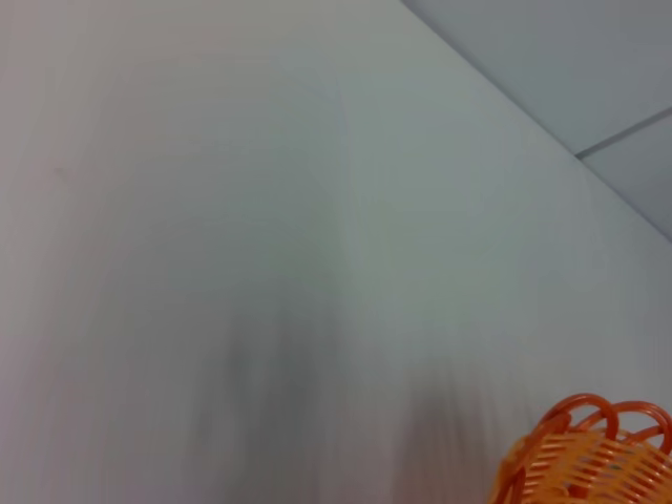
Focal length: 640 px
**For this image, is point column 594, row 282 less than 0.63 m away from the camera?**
yes

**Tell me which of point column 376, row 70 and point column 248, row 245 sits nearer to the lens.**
point column 248, row 245

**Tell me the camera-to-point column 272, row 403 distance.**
0.194 m

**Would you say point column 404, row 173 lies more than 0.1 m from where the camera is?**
yes

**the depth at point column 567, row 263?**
0.418 m

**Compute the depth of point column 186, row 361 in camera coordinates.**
0.178 m

